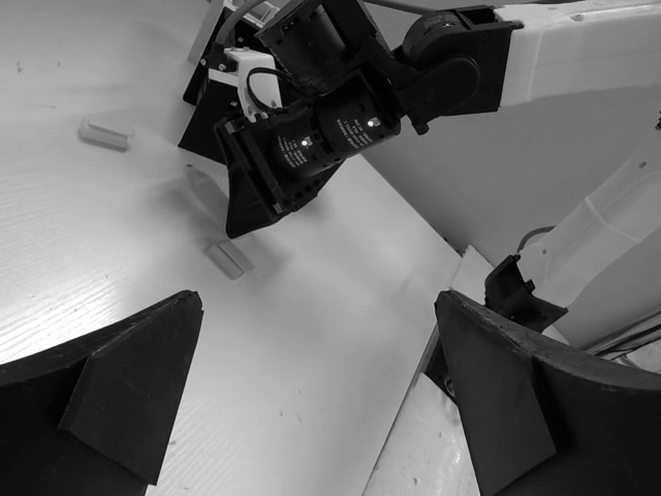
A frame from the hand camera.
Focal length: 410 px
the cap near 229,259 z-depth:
38.2 cm
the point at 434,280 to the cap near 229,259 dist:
35.6 cm
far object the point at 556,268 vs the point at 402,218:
the point at 402,218
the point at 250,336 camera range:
36.0 cm
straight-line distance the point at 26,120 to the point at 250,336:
27.8 cm
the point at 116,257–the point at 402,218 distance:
47.7 cm
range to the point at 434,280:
62.8 cm
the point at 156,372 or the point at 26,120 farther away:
the point at 26,120
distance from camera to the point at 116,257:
32.8 cm
